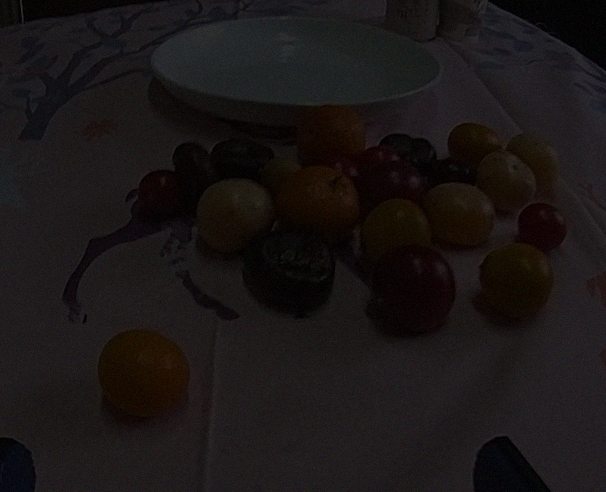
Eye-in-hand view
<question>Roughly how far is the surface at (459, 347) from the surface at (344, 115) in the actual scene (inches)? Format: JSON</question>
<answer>{"value_in": 6.6}</answer>
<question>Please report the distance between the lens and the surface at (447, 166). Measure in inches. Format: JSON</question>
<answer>{"value_in": 13.1}</answer>
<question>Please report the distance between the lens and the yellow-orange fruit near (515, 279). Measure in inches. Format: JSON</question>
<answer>{"value_in": 9.7}</answer>
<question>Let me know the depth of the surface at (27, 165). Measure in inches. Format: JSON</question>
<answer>{"value_in": 14.2}</answer>
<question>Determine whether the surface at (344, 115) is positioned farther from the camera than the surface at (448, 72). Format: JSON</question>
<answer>{"value": false}</answer>
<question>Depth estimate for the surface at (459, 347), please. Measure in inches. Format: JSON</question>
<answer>{"value_in": 9.6}</answer>
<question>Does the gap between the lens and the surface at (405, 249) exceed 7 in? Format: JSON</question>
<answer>{"value": true}</answer>
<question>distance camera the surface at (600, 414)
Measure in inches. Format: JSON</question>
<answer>{"value_in": 8.2}</answer>
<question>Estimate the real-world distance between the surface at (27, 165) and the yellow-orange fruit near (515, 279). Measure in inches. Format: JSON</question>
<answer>{"value_in": 13.3}</answer>
